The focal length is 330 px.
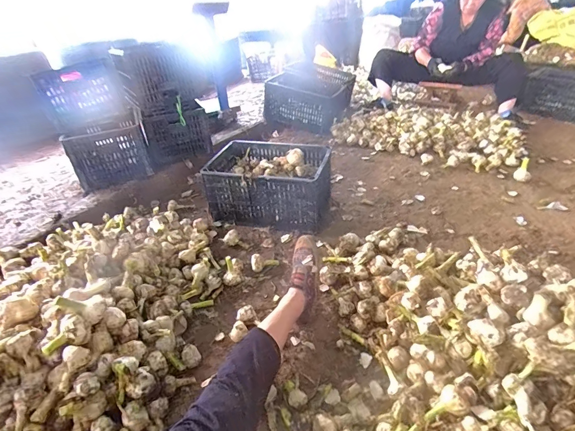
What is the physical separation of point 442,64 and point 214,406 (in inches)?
97.27

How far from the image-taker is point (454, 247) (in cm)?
117.5

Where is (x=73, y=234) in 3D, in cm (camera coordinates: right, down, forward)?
(-72.9, 6.6, 113.3)

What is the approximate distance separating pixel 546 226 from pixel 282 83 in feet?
5.61

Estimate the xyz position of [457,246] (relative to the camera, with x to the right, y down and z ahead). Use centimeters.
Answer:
(60.1, 11.0, 118.1)

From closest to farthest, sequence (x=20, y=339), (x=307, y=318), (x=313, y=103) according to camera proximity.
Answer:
(x=20, y=339), (x=307, y=318), (x=313, y=103)

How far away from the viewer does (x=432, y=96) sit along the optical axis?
2.58m

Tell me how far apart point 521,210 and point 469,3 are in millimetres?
1633

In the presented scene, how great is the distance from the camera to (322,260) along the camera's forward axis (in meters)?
1.12

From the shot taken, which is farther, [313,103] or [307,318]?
[313,103]

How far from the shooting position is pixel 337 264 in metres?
1.10

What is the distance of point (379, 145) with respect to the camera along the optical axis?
5.995 feet

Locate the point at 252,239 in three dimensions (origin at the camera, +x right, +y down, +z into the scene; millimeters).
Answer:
(-131, 92, 1254)

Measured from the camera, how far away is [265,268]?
109.7 centimetres

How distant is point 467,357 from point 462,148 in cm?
128.3

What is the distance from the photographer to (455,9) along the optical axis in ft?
7.36

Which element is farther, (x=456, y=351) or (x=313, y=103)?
(x=313, y=103)

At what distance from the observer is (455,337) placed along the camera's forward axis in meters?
0.72

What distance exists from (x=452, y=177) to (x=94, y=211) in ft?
5.04

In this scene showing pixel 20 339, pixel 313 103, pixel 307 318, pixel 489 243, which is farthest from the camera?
pixel 313 103

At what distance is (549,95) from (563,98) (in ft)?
0.27

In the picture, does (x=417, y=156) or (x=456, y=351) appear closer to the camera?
(x=456, y=351)

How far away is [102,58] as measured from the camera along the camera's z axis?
140.1 cm
